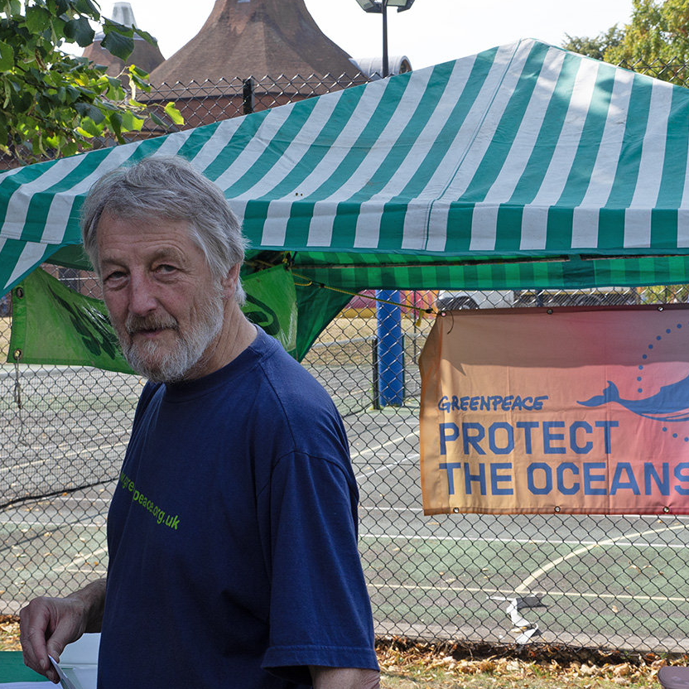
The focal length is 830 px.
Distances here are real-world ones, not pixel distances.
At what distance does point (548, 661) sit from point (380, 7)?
39.5 feet

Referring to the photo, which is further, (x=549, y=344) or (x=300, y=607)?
(x=549, y=344)

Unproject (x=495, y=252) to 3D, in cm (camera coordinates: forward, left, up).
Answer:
(266, -48, 30)

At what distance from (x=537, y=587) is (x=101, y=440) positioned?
8.78m

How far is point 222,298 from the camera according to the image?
1556mm

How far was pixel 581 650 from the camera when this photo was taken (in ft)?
16.4

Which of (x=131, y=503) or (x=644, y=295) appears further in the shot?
(x=644, y=295)

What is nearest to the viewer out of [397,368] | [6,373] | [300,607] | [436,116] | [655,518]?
[300,607]

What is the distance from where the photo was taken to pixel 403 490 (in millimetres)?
9706

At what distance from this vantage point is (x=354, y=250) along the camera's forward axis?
273cm

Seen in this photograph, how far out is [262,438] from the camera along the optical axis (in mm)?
1362

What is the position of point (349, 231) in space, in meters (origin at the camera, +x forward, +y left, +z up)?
(2.74, -0.01, 0.37)

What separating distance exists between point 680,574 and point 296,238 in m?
5.15

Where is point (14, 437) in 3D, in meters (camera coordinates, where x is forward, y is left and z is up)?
(13.89, 5.51, -1.55)

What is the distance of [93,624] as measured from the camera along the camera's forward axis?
1.92m

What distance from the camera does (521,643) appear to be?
16.7 feet

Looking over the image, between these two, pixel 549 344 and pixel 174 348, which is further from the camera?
pixel 549 344

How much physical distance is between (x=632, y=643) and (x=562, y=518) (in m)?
3.46

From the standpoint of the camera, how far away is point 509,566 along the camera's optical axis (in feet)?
22.4

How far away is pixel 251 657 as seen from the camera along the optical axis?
139cm

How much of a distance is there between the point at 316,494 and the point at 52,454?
467 inches

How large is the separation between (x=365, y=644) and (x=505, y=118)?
2478 mm

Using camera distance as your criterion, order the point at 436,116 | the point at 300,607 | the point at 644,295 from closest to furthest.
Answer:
the point at 300,607 < the point at 436,116 < the point at 644,295
